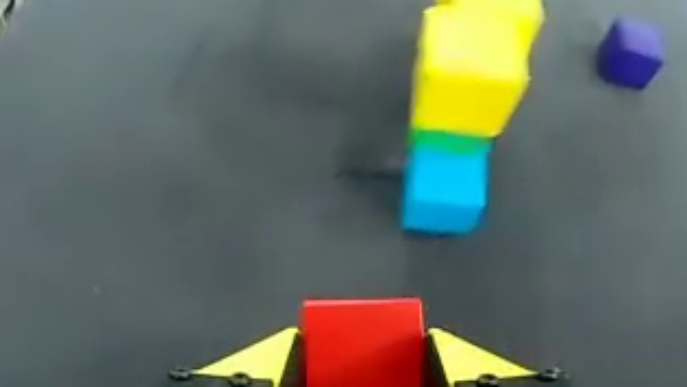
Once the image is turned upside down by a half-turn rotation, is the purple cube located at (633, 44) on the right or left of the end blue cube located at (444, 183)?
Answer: left
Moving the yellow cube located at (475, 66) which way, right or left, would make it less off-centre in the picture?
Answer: left
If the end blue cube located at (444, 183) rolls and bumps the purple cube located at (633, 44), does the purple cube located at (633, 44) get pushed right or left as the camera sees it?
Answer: right
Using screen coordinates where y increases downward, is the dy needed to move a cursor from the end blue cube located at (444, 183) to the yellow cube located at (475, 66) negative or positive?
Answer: negative
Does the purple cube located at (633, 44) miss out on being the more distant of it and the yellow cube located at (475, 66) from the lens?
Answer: no
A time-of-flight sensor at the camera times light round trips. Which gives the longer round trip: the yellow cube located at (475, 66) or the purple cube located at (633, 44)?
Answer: the purple cube
